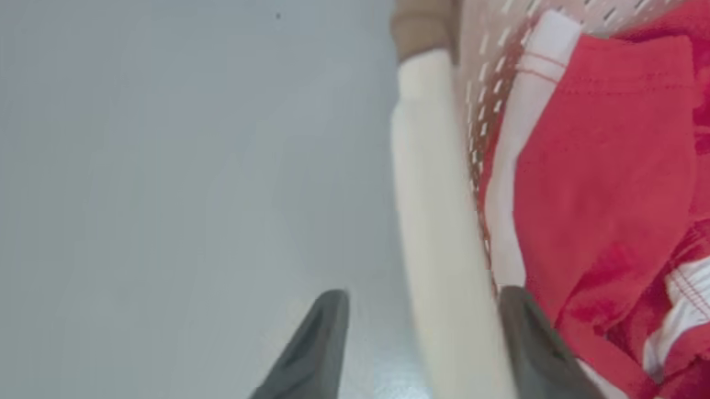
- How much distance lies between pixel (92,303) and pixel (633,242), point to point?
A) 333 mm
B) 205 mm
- B
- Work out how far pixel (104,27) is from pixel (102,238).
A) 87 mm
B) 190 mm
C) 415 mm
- A
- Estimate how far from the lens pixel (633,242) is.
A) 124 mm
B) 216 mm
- A
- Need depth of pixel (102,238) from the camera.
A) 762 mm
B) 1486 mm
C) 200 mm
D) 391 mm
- C
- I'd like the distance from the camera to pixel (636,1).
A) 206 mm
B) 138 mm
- B
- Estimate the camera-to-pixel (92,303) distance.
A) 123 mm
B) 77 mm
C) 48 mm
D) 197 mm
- D
